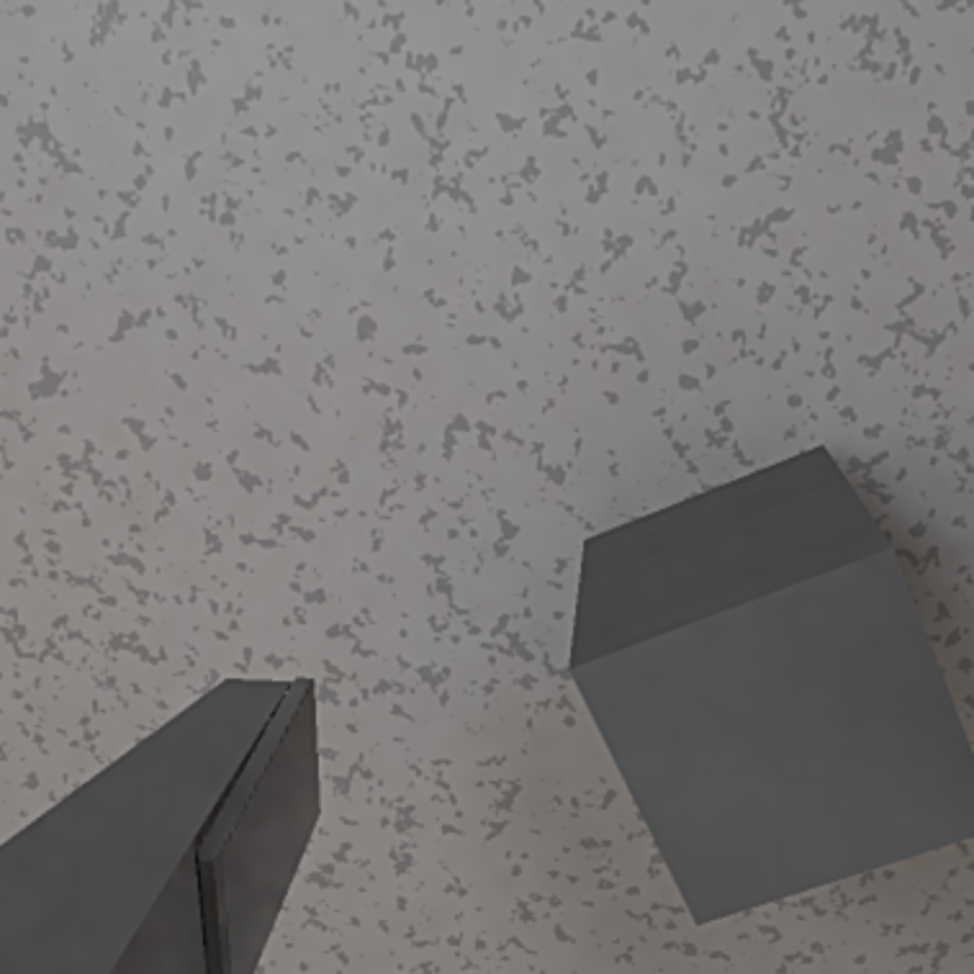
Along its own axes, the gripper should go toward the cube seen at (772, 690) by zero centimetres to the right and one centimetre up.
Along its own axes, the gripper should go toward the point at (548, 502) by two centimetres to the left and two centimetres up.
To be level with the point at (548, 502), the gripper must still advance three centimetres.
